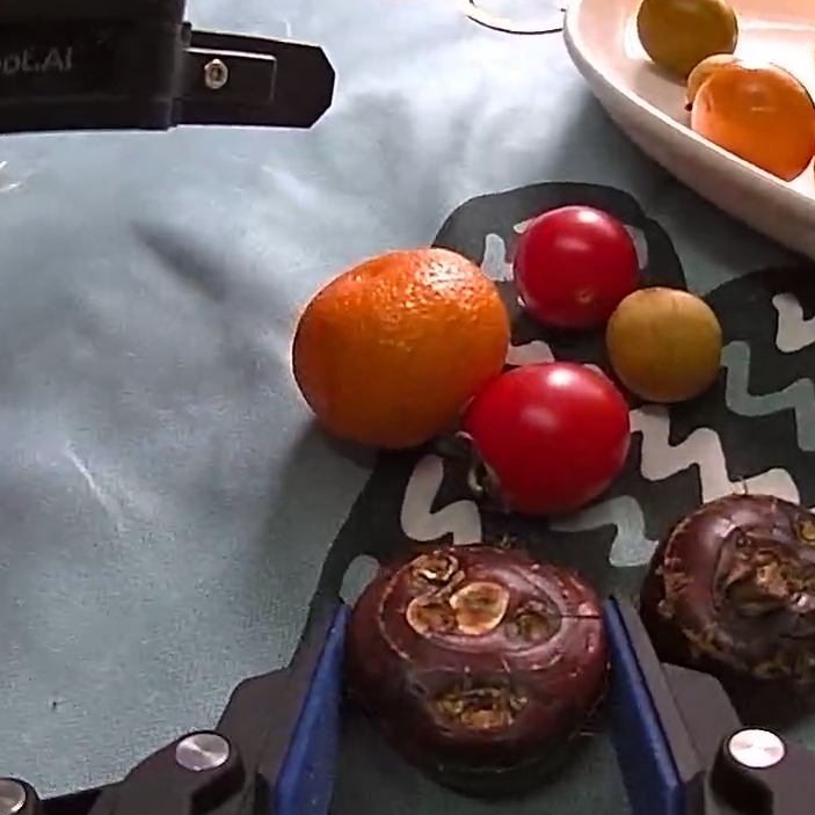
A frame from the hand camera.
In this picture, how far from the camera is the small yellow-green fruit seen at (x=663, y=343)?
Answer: It's roughly 0.146 m from the lens.
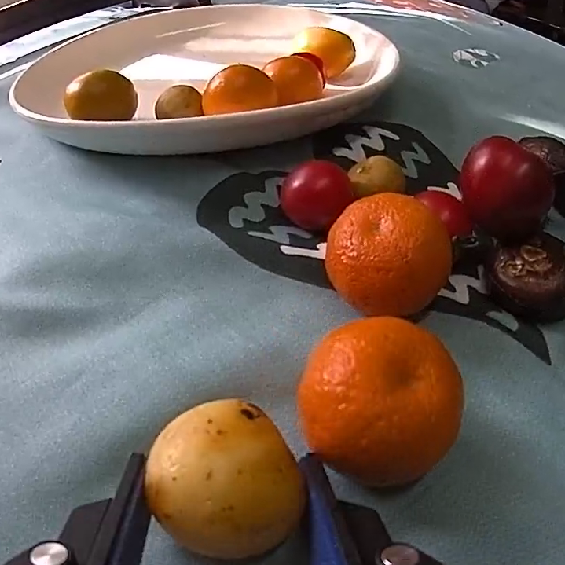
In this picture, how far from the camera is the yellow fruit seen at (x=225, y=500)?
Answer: It's roughly 0.099 m from the lens.
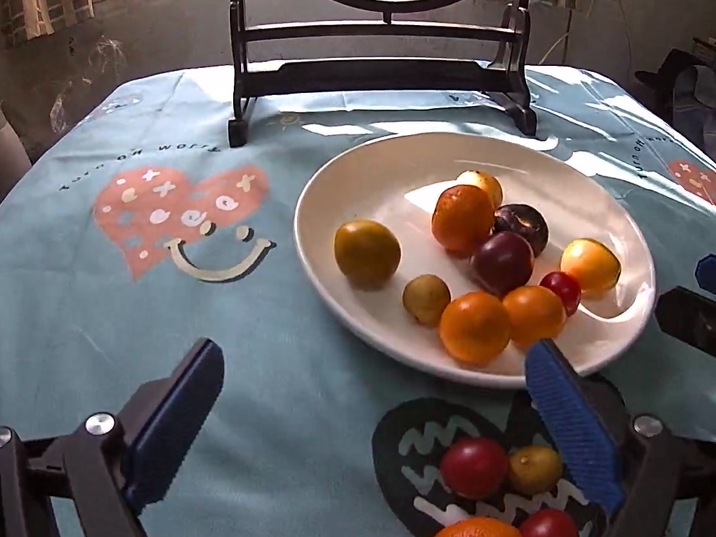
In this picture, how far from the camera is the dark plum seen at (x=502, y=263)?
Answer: It's roughly 0.237 m from the lens.
